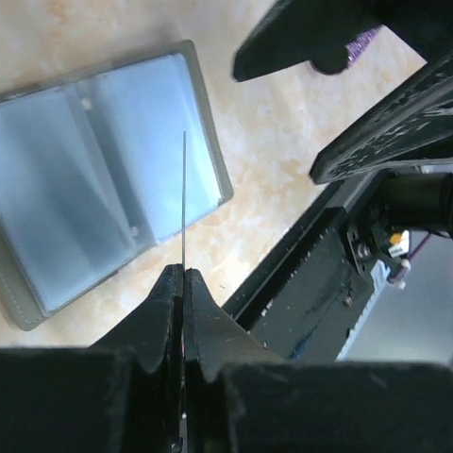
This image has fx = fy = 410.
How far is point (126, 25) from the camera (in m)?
0.23
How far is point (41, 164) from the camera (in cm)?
18.9
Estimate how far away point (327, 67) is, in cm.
34.5
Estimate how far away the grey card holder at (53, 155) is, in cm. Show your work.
Physical size ≈ 10.2 cm
Edge pixels: (26, 87), (83, 291)
Size in the image = √((83 − 26)² + (291 − 87)²) = 212 px
Distance = focal length × physical size ÷ size in the image = 410 × 10.2 ÷ 212 = 19.7 cm
